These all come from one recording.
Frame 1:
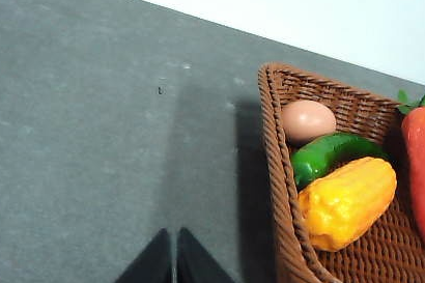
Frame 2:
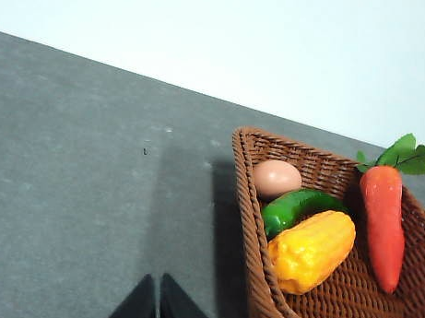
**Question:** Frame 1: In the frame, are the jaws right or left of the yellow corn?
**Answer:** left

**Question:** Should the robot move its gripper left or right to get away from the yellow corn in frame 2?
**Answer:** left

